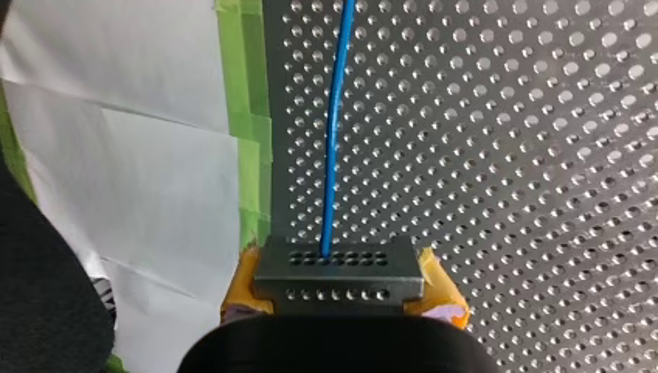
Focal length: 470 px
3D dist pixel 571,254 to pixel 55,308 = 0.673 meters.
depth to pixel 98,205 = 0.649 meters.
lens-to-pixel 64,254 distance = 0.706 meters.
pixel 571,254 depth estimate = 0.377 meters.
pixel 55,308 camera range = 0.677 meters.
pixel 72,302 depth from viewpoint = 0.699 meters.
